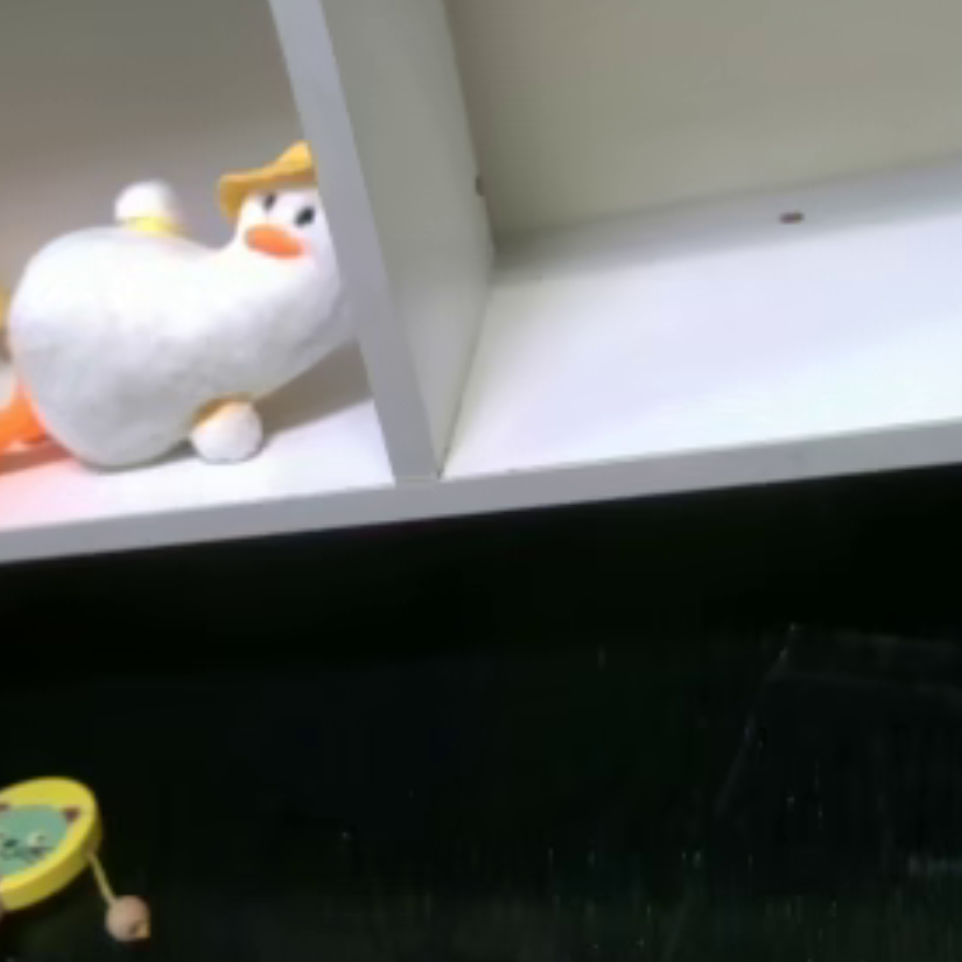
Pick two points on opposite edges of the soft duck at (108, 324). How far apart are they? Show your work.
True size: about 7.3 cm
Edge pixels: (85, 231), (143, 458)
Size in the image = sqrt((143 - 85)^2 + (458 - 231)^2) = 234 px
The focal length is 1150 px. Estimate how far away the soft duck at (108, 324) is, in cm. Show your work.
Depth = focal length * true size / size in the image = 1150 * 7.3 / 234 = 35.9 cm
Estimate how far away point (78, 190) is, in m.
0.477
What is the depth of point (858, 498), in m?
0.407
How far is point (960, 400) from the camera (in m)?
0.285
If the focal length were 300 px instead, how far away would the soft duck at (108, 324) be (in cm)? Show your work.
Depth = focal length * true size / size in the image = 300 * 7.3 / 234 = 9.4 cm
